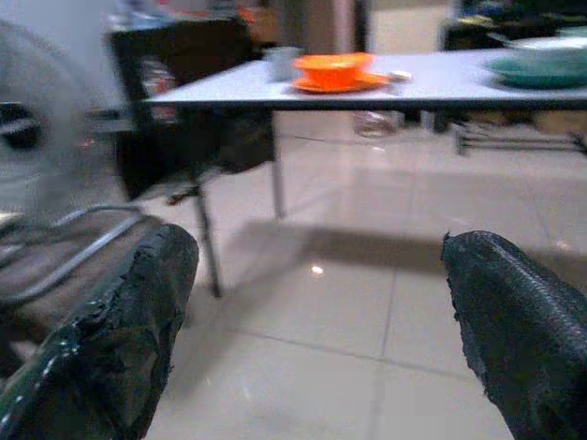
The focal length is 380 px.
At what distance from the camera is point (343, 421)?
32.87 inches

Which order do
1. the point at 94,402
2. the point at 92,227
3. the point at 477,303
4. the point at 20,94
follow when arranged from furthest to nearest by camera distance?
1. the point at 92,227
2. the point at 20,94
3. the point at 477,303
4. the point at 94,402

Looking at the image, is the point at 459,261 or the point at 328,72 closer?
the point at 459,261

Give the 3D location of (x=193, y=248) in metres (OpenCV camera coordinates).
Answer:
(-0.026, 0.007, 0.098)

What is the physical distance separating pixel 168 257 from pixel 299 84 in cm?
80.7

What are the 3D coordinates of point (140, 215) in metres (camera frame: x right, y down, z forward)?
(-0.375, -0.010, 0.936)

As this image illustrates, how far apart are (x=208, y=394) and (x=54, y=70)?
2.626 ft

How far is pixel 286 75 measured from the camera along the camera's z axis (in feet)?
3.119

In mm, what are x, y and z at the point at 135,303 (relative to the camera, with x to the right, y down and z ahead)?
(-28, 15, 68)

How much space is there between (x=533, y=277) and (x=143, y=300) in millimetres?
72

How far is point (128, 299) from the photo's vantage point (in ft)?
0.221

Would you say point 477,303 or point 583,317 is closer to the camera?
point 583,317

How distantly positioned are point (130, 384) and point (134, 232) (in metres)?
0.905

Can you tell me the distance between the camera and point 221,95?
89.3cm

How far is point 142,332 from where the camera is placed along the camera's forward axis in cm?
6.9

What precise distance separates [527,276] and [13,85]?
3.030 feet

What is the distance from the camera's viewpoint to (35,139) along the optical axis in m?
0.758

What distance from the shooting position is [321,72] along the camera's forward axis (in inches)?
30.51

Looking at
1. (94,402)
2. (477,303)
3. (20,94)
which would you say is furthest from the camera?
(20,94)

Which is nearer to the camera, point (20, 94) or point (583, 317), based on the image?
point (583, 317)

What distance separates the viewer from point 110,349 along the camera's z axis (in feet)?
0.204

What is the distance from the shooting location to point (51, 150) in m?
0.780

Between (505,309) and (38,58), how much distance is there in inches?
37.73
